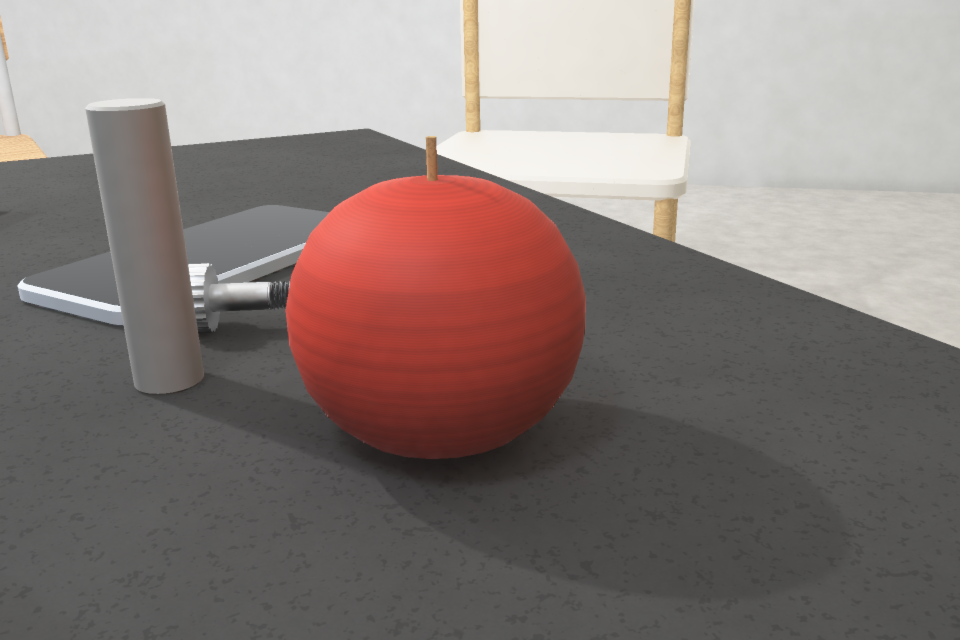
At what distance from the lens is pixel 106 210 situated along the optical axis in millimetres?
240

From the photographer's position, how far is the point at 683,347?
0.285m

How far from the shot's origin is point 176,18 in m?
3.553

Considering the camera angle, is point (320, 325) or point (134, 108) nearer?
point (320, 325)

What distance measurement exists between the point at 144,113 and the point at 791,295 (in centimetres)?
23.4

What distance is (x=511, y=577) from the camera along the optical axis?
17.6cm

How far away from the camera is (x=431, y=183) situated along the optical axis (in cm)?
20.4

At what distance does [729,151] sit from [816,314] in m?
3.092

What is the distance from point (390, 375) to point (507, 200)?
5.0 centimetres

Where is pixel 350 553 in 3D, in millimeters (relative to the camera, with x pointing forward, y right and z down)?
(185, -27, 50)

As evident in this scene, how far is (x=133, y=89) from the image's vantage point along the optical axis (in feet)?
12.177

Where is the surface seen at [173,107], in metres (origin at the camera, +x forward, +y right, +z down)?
(3.698, -1.302, -0.903)

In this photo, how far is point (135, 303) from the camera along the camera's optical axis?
24.7 cm

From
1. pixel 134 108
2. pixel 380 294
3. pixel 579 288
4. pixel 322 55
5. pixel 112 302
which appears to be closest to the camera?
pixel 380 294

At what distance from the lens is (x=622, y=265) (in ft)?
1.210

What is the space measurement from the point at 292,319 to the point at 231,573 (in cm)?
5.8

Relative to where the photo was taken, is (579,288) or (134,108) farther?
(134,108)
